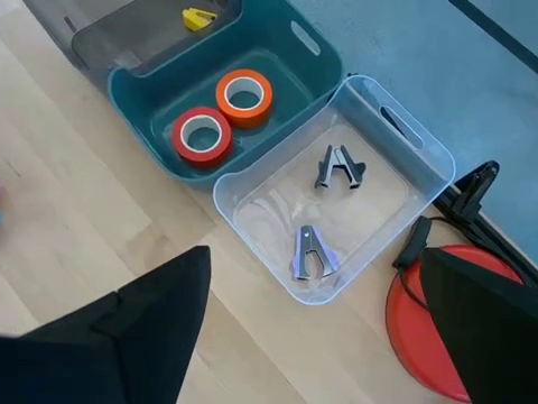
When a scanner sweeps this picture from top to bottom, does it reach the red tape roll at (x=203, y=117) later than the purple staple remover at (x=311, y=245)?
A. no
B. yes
A. no
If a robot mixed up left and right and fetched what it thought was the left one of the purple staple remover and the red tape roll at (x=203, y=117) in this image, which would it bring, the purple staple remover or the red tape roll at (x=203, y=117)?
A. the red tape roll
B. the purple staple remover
B. the purple staple remover
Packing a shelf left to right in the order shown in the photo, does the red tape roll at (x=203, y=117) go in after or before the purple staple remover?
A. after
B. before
B. before
